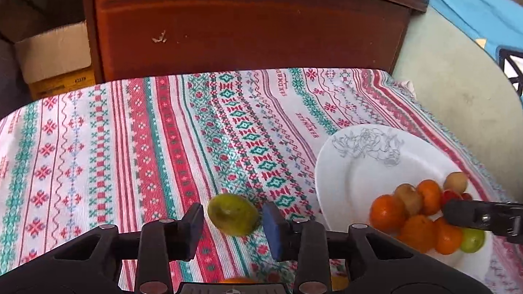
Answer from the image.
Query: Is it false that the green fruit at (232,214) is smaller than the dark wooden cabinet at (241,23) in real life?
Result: no
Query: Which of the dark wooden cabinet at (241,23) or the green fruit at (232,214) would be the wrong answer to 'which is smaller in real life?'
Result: the dark wooden cabinet
